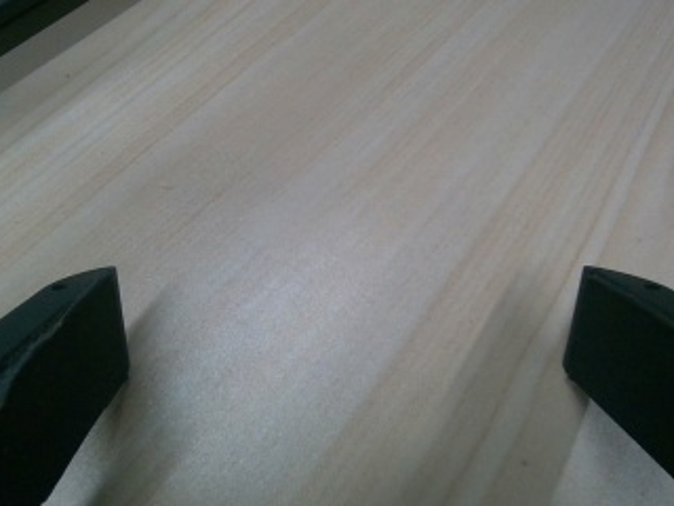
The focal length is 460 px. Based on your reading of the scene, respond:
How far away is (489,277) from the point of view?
0.12 meters

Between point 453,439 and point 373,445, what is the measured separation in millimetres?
18

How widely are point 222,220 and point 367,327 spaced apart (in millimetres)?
51

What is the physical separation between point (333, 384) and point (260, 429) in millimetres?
20

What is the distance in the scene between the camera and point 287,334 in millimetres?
114

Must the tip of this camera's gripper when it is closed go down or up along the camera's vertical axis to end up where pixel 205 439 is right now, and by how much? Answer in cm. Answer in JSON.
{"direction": "down", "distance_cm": 3.4}

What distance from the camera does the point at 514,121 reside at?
0.15 meters

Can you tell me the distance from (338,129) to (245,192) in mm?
38

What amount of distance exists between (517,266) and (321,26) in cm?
11.4

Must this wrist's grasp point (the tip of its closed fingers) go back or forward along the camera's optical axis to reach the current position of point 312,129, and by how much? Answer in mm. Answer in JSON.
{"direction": "forward", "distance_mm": 35}

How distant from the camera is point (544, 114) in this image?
6.08 inches

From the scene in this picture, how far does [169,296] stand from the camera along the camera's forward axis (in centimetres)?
11.1

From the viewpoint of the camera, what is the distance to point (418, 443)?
10.4 centimetres

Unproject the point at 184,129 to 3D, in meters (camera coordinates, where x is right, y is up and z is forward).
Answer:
(-0.050, 0.040, 0.146)

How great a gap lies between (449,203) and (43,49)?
0.521 feet

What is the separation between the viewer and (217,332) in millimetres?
113

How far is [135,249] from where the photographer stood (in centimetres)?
12.3

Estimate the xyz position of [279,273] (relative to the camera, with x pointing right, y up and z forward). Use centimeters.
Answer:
(-1.6, -0.5, 12.2)

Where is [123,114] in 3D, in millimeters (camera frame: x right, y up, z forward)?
(-73, 47, 149)

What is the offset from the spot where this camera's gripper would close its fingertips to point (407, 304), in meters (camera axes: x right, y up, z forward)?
(0.018, -0.006, 0.007)

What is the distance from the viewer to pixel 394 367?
11.2 cm

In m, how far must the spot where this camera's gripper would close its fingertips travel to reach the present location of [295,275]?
0.01
